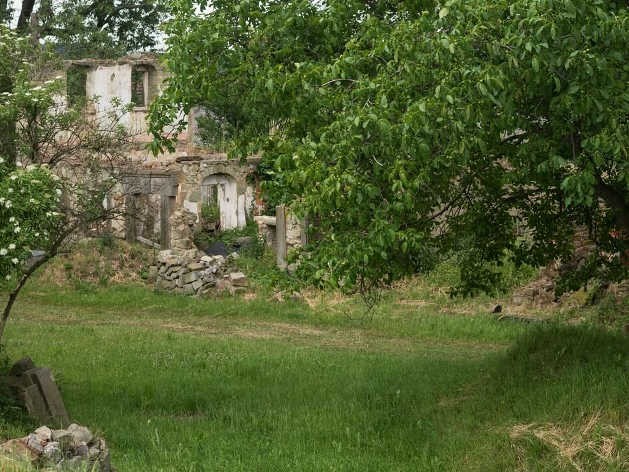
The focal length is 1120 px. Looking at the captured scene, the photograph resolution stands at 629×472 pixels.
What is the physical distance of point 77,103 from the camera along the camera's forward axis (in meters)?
14.3

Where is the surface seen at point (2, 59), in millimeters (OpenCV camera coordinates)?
(-3822, -2155, 13723)

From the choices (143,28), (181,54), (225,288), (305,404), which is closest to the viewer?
(181,54)

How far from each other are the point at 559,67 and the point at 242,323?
44.0 feet

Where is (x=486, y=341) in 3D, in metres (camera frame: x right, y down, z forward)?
(2.99, 1.83, 19.50)

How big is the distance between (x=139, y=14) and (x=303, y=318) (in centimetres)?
1848

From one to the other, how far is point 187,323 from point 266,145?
10779mm

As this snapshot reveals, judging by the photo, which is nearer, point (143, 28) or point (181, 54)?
point (181, 54)

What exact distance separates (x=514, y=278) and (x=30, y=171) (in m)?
13.8

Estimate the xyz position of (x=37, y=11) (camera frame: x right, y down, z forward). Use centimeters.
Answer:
(-888, -719, 3590)

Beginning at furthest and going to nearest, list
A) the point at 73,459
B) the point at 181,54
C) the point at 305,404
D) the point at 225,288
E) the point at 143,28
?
the point at 143,28
the point at 225,288
the point at 305,404
the point at 181,54
the point at 73,459

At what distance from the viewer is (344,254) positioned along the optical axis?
33.3 feet

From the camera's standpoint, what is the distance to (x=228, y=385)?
1520cm

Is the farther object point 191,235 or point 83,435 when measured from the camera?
point 191,235

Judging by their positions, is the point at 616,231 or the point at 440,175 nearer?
the point at 440,175

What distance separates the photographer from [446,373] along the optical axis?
1508 cm

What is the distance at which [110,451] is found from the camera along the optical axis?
11.1m

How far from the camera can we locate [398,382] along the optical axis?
14991mm

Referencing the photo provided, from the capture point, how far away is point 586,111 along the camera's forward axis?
9429 millimetres

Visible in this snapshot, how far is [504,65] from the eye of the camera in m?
9.07

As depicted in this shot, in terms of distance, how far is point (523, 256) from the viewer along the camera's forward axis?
1432cm

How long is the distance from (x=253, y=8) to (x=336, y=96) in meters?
2.09

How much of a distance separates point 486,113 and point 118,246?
61.3 feet
